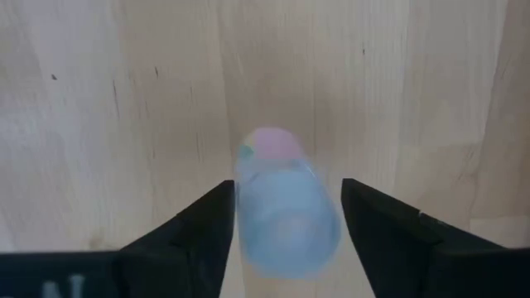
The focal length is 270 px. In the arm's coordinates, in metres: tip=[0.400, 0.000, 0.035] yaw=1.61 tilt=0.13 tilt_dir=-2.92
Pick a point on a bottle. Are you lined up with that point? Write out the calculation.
Bottle: at (290, 226)
Where the gripper would land: (286, 181)
Error right in the picture ~ 0.001 m
Error up in the picture ~ -0.017 m
Picture right, in the arm's axes = (cos(yaw), sin(yaw)) = (cos(1.61), sin(1.61)) = (-0.039, 0.999)
Picture up, in the arm's axes = (-sin(yaw), cos(yaw)) = (-0.999, -0.039)
Move = error right * picture right + error up * picture up = 0.001 * (-0.039, 0.999) + (-0.017) * (-0.999, -0.039) = (0.017, 0.002) m
New position = tip + move = (0.400, 0.000) + (0.017, 0.002) = (0.417, 0.002) m
Distance to move = sqrt(0.017**2 + 0.002**2) = 0.017 m
Lined up (within 0.02 m)? 0.017 < 0.02, so yes
